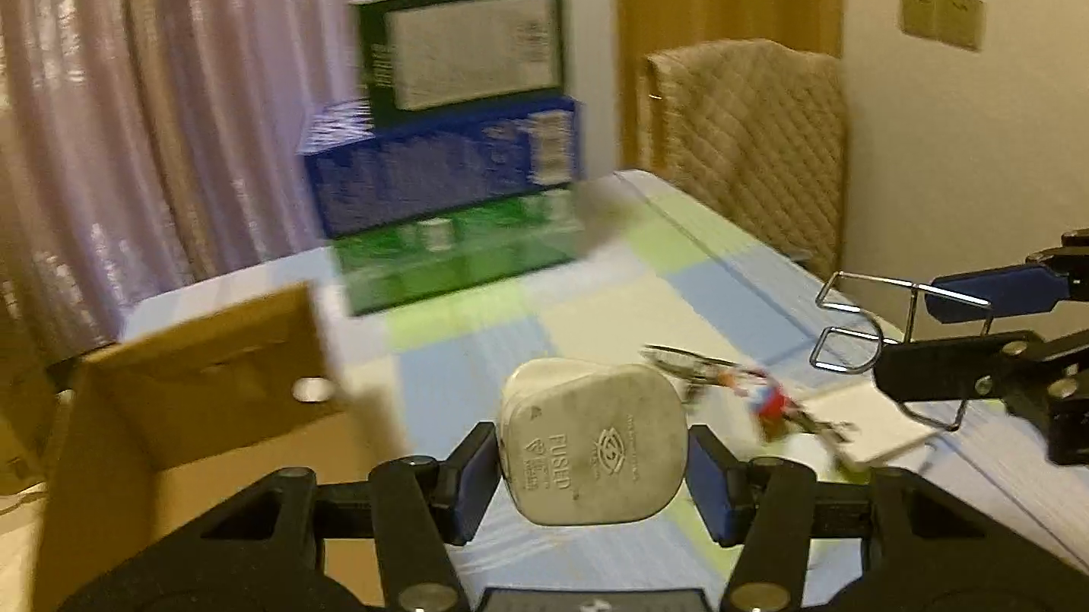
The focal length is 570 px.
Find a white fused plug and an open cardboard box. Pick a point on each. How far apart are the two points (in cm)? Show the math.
White fused plug: at (594, 443), depth ≈ 13.7 cm
Open cardboard box: at (206, 394), depth ≈ 36.9 cm
Offset in the image plane ≈ 31.1 cm
Depth offset = 36.9 - 13.7 = 23.2 cm
Total distance = sqrt(offset in the image plane^2 + depth offset^2) = sqrt(31.1^2 + 23.2^2) = 38.8 cm
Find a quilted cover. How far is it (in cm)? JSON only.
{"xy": [754, 134], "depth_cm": 87.7}
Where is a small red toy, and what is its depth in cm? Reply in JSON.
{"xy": [769, 405], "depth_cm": 39.4}
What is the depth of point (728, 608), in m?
0.059
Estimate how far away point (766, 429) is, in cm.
39.8
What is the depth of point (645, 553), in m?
0.338
